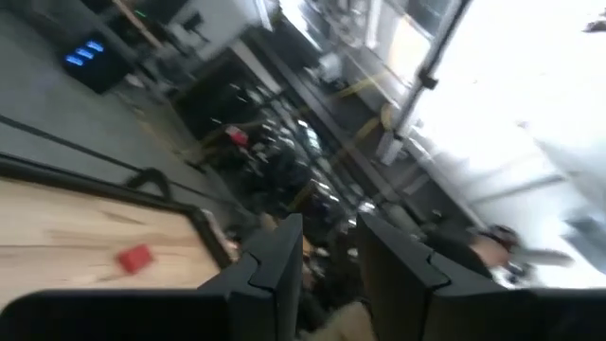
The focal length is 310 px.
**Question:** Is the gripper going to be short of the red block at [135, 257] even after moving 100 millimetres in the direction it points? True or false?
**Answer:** true

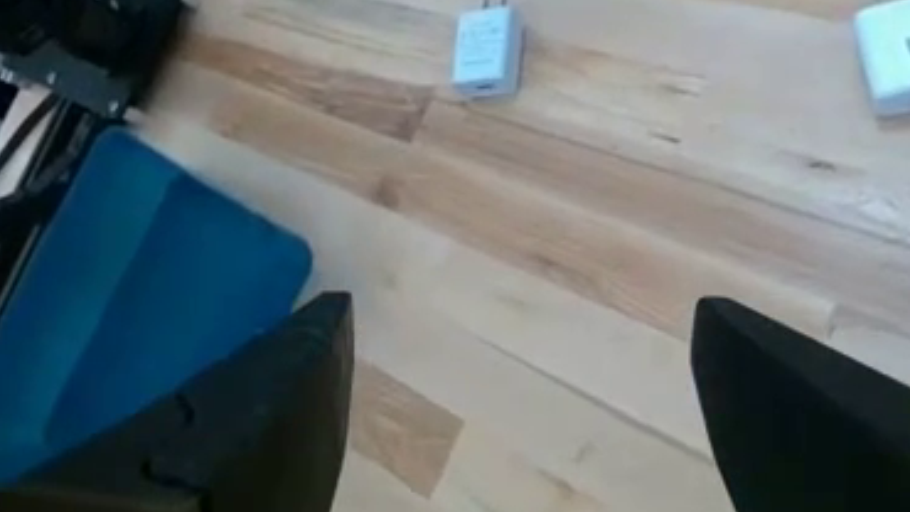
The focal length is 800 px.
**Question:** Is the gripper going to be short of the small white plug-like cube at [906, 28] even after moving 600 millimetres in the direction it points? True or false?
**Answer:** false

